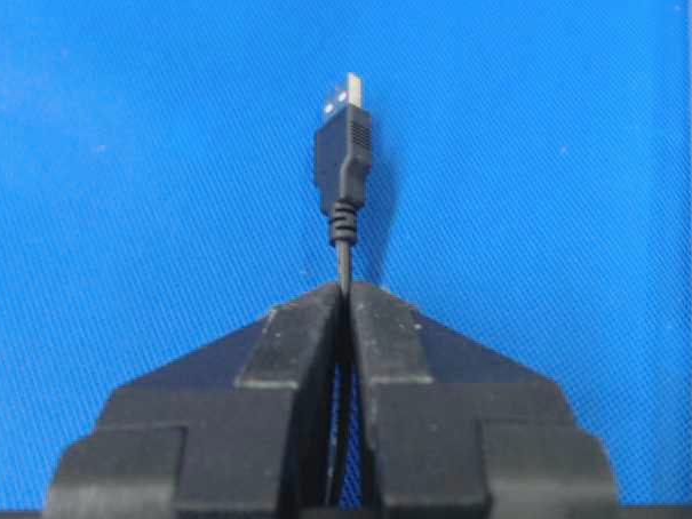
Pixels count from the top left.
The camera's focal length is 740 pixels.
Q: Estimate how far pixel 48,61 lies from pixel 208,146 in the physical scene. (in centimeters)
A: 5.2 cm
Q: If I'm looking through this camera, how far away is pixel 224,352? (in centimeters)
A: 9.7 cm
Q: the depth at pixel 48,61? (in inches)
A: 7.9 in
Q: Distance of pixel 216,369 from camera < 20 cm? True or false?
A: true
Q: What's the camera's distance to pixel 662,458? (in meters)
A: 0.158 m
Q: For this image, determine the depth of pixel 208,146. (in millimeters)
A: 190 mm
